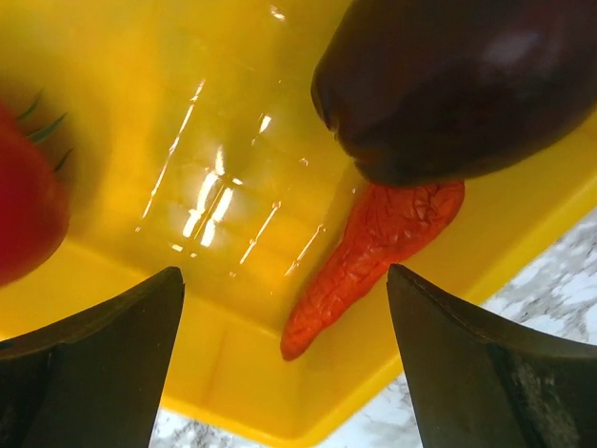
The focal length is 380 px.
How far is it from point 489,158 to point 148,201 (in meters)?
0.157

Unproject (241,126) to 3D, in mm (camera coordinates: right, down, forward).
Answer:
(-26, -44, 169)

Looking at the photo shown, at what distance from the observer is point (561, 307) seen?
0.719 feet

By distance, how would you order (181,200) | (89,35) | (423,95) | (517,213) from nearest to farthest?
(423,95) < (517,213) < (89,35) < (181,200)

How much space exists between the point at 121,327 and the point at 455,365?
7.9 cm

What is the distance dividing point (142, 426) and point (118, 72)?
138mm

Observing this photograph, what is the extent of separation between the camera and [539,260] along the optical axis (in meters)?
0.202

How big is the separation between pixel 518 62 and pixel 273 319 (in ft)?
0.606

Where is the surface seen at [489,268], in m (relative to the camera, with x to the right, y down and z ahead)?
(0.068, 0.016, 0.131)

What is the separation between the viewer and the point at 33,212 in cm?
14.3

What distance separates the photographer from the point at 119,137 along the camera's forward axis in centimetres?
17.4

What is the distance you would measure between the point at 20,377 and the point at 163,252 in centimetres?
15.1

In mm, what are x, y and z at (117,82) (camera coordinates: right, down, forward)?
(-79, -61, 162)

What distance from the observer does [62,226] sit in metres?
0.164

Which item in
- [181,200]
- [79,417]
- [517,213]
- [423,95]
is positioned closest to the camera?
[79,417]

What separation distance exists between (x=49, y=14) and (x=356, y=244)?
157 mm

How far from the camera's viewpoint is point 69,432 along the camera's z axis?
0.072 m

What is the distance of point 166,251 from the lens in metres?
0.207

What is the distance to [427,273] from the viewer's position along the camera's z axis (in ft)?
0.509

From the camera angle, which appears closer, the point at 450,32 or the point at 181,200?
the point at 450,32

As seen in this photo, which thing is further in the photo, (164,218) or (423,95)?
(164,218)

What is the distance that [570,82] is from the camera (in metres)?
0.091

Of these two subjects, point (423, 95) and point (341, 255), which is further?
point (341, 255)
